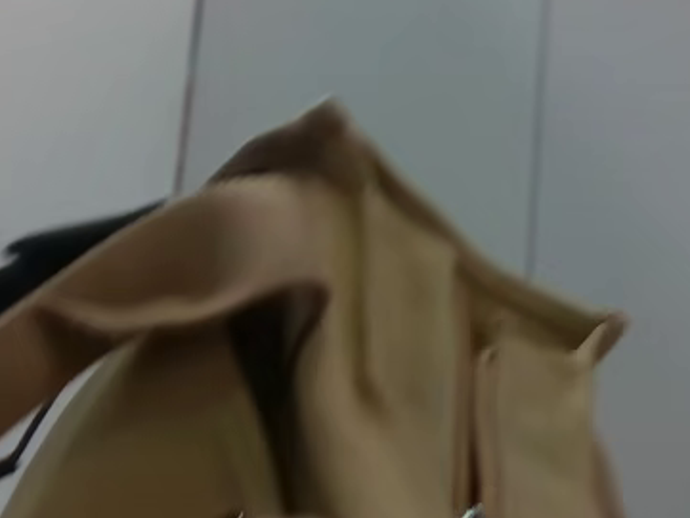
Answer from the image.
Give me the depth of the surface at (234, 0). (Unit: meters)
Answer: 1.02 m
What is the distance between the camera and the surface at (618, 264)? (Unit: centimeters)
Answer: 71 cm
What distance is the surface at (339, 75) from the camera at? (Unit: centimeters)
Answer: 92 cm
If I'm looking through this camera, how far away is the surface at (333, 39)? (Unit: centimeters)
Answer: 93 cm
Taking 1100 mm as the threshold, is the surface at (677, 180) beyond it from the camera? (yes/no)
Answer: No
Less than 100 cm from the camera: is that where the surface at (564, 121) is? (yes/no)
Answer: Yes
